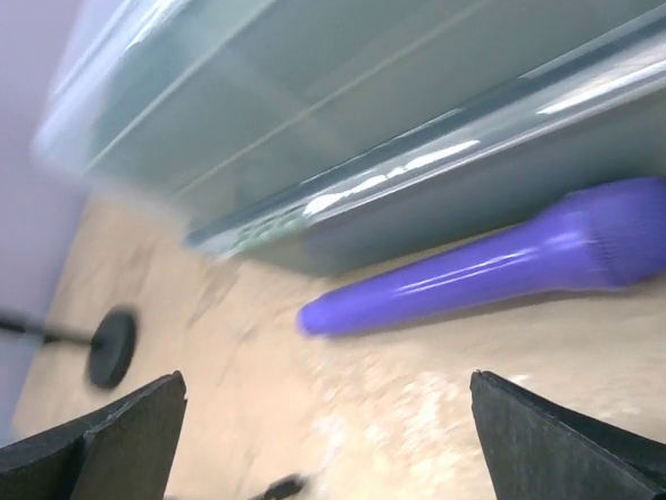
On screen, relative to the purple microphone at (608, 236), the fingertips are lower.
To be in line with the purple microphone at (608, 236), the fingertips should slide 0.118 m to the right.
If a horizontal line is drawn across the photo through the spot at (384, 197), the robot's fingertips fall below it.
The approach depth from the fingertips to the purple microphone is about 0.073 m.
